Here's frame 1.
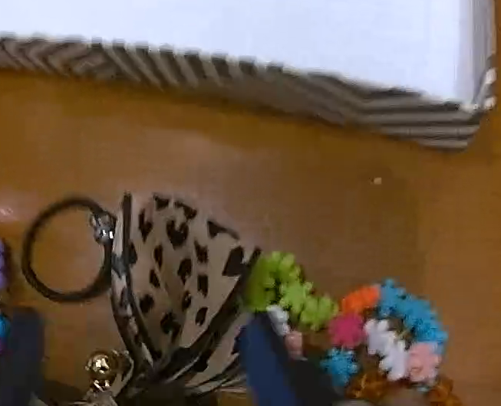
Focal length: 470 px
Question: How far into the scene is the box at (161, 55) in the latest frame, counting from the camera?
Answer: about 167 mm

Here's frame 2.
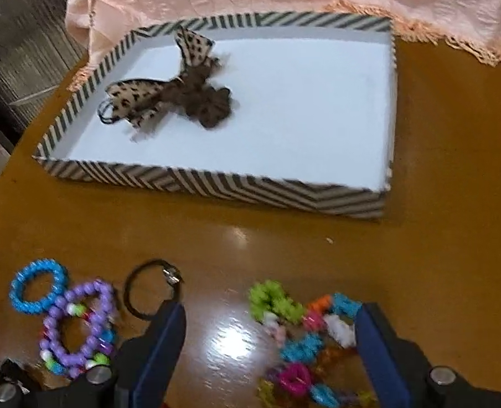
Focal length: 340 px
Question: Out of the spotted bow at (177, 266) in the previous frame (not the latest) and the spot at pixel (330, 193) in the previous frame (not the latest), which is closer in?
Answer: the spotted bow at (177, 266) in the previous frame (not the latest)

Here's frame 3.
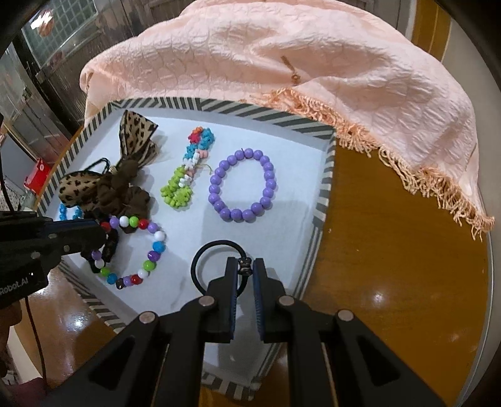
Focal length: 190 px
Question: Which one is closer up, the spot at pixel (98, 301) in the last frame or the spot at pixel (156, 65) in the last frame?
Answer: the spot at pixel (98, 301) in the last frame

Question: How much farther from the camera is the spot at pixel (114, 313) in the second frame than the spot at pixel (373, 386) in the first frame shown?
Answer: 73 mm

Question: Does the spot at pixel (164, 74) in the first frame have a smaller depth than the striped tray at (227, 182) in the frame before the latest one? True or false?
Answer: true

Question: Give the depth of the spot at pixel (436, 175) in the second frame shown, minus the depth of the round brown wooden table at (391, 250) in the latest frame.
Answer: 87 mm

